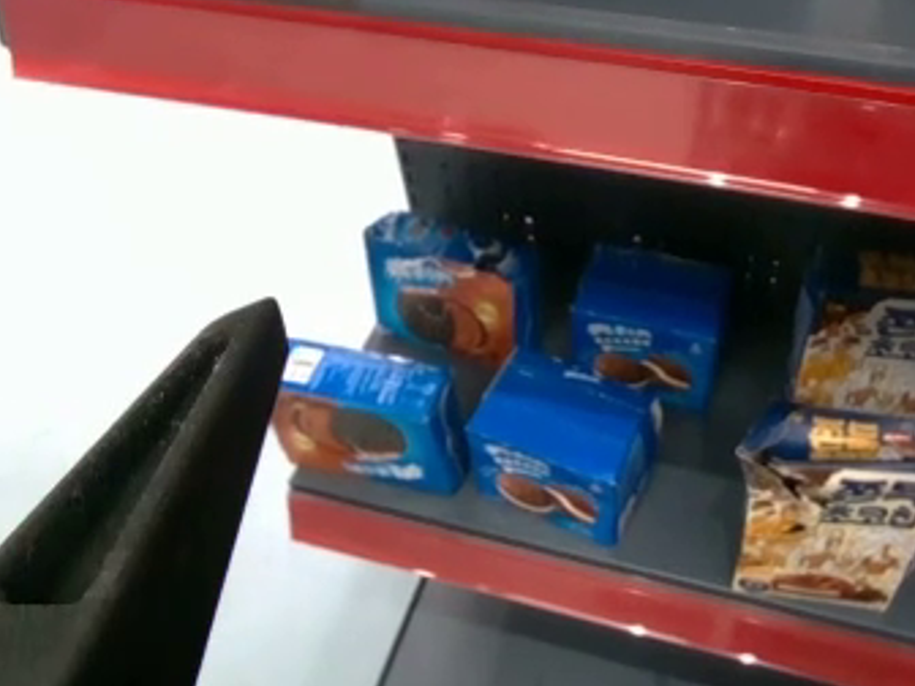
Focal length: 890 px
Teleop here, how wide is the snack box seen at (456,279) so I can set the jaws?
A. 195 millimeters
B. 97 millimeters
B.
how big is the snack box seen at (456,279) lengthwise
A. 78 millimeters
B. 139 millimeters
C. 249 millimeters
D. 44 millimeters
B.
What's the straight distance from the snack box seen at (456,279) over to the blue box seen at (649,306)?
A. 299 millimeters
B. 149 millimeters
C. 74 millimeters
B.
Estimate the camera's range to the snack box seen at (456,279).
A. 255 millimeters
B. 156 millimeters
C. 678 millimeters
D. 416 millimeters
C.
